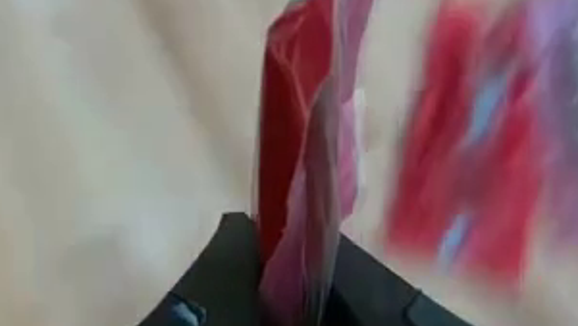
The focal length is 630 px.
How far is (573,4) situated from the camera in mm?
280

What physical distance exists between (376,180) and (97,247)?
0.11 meters

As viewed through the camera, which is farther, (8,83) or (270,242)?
(8,83)

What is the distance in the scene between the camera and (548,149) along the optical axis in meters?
0.26

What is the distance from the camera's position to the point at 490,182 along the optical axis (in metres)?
0.26

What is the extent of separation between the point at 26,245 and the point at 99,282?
3.3 cm

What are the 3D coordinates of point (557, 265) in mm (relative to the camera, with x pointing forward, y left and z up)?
(259, -105, -40)

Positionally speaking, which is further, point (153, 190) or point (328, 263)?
point (153, 190)

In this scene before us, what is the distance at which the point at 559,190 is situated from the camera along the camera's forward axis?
262 millimetres

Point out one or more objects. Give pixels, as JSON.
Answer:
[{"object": "red candy", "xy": [311, 108]}]

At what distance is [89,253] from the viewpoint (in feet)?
0.79

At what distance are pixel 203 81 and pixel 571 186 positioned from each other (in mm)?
154

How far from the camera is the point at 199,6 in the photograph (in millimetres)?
265

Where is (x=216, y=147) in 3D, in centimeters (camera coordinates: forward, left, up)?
(25.4, 3.0, 0.6)

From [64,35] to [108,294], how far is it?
0.11 m

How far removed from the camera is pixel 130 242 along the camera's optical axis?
244 millimetres

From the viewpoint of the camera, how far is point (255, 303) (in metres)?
0.07
